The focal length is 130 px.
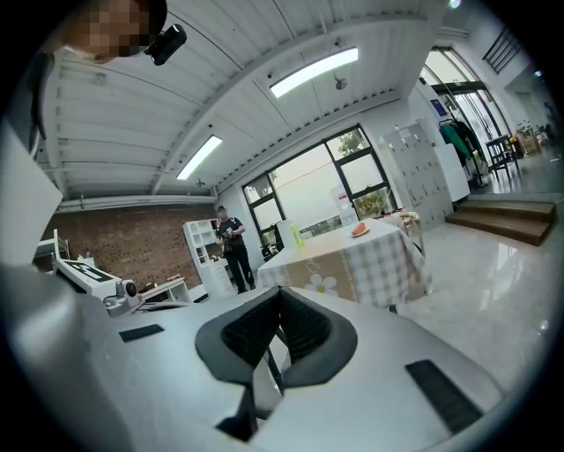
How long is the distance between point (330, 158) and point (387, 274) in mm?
3100

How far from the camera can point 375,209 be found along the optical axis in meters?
2.636

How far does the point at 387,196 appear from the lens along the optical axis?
8.138ft

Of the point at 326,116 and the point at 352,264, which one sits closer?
the point at 352,264

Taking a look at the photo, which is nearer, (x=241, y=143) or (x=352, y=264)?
(x=352, y=264)

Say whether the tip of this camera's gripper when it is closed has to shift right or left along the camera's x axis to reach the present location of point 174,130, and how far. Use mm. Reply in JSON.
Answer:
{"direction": "left", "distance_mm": 1635}

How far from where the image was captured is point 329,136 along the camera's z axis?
2785 mm

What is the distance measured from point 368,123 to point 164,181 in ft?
15.641

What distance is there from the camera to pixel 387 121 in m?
1.985

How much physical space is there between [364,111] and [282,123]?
1913mm

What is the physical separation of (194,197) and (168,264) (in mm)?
1801

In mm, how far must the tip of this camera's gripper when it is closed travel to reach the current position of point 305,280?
595

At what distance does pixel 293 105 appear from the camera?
6.253ft

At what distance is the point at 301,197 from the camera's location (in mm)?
3303

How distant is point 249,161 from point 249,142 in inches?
30.04

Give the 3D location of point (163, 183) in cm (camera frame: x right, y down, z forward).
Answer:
(-275.3, -92.1, 237.6)

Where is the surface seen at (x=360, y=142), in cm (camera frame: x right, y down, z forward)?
(183.0, -187.9, 254.4)

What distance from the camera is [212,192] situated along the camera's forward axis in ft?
12.555

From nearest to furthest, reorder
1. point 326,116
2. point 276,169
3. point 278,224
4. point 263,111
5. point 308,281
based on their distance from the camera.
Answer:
point 308,281 < point 278,224 < point 263,111 < point 326,116 < point 276,169

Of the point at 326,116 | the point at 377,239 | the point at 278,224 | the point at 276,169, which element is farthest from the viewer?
the point at 276,169

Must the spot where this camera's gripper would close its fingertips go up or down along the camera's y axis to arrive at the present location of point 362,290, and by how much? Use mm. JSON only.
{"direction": "down", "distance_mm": 251}

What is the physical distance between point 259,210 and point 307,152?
2.079 meters

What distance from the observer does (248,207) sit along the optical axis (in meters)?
3.843

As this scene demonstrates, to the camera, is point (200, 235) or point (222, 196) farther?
point (222, 196)

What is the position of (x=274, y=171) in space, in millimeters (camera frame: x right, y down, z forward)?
(-222, -1419, 3511)

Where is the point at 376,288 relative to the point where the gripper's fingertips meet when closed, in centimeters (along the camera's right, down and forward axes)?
(42.3, 23.5, 37.0)

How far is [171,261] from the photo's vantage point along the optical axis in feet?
7.873
